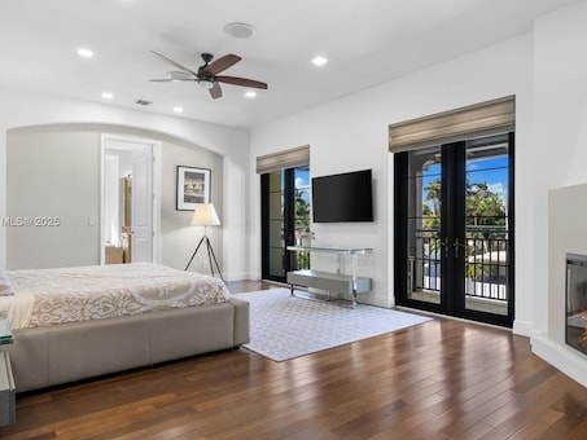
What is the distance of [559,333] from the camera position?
3.16 meters

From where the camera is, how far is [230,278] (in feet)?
25.3

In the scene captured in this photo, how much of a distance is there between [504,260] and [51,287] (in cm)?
420

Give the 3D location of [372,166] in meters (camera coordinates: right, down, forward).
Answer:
(1.05, -0.71, 5.45)

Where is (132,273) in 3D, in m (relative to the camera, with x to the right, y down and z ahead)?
(-1.50, 0.50, 3.92)

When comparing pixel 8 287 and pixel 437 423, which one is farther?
pixel 8 287

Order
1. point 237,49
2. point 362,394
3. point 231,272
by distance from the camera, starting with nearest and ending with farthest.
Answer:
point 362,394, point 237,49, point 231,272

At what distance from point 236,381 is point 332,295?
326cm

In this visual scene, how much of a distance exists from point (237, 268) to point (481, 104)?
5155 mm

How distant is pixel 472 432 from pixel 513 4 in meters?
3.27

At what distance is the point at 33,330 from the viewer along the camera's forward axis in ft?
9.01

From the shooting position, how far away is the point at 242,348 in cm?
362

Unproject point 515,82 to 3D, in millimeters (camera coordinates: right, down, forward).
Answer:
(2164, -1345, 3966)

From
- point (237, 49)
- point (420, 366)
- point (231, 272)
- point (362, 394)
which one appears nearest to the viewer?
point (362, 394)

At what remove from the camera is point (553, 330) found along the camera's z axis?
3.23 metres

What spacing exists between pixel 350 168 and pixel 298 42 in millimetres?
2093

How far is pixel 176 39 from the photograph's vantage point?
4.04m

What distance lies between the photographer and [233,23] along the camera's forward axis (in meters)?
3.72

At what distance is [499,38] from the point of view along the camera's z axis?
13.1ft

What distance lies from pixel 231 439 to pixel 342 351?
62.6 inches

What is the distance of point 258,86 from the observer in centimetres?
440

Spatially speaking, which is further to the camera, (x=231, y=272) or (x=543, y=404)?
(x=231, y=272)

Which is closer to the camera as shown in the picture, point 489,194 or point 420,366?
point 420,366
